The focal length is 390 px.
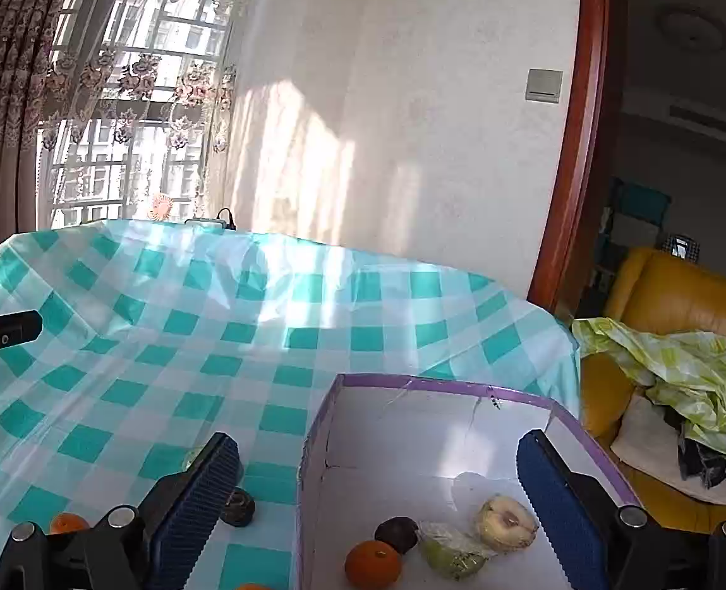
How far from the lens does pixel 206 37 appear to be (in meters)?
1.20

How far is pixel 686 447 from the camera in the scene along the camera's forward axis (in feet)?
2.26

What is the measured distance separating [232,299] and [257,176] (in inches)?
25.62

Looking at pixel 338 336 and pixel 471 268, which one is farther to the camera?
pixel 471 268

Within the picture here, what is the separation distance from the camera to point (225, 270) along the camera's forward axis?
0.72 metres

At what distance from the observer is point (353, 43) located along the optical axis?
115.8 centimetres

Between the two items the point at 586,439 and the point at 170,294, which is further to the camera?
the point at 170,294

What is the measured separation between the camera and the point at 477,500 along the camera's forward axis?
0.36 metres

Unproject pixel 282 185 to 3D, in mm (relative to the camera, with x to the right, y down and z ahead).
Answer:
(-256, -353, 1196)

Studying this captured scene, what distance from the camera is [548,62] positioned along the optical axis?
73.3cm

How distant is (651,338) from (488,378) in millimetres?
774

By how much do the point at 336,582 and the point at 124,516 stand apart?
0.27 m

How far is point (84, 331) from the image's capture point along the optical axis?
53.5cm

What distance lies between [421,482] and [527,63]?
93.5 centimetres

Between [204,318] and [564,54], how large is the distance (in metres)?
0.97

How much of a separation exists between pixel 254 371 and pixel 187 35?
1.37 meters

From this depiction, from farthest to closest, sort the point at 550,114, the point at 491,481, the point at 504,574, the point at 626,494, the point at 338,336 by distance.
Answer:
the point at 550,114 > the point at 338,336 > the point at 491,481 > the point at 504,574 > the point at 626,494

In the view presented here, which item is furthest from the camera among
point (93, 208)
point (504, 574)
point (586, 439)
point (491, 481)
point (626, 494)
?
point (93, 208)

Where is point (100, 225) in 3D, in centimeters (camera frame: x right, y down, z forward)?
(-55.3, -16.1, 67.8)

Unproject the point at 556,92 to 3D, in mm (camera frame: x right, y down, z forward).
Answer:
(437, -483, 736)

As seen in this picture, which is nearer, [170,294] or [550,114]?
[170,294]

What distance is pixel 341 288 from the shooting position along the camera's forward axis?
73.1 centimetres

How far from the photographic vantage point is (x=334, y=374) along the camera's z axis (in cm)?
58.8
